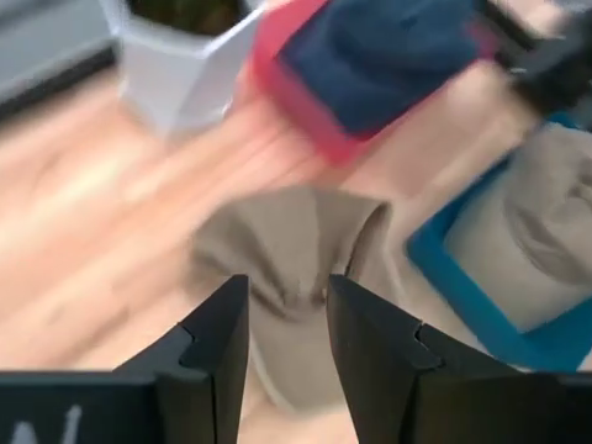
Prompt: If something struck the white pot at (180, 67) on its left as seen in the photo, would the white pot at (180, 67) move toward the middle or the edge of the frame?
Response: the middle

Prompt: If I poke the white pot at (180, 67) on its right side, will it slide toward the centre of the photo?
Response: no

